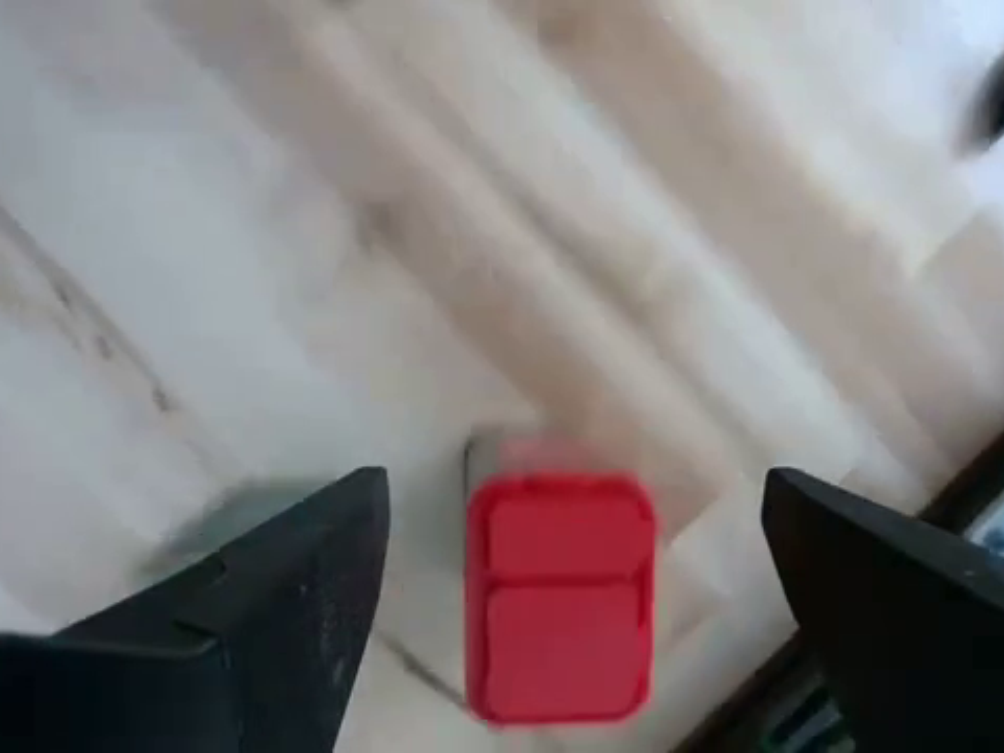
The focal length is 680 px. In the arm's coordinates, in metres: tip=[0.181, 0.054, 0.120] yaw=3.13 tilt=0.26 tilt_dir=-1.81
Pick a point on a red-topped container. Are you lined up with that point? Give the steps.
Red-topped container: pixel (557, 597)
Where the gripper would land: (526, 390)
Gap right in the image ≈ 0.002 m
Gap up in the image ≈ -0.040 m
Image right, in the arm's axes = (cos(yaw), sin(yaw)) = (cos(3.13), sin(3.13)) = (-1.000, 0.012)
Image up, in the arm's axes = (-sin(yaw), cos(yaw)) = (-0.012, -1.000)
Move = gap right × image right + gap up × image up = 0.002 × (-1.000, 0.012) + (-0.040) × (-0.012, -1.000) = (-0.002, 0.040) m
Goal = tip + move = (0.181, 0.054) + (-0.002, 0.040) = (0.179, 0.094) m
Length of the move = √((-0.002)² + 0.040²) = 0.040 m
Lined up (within 0.02 m)? 0.040 ≥ 0.02, so no
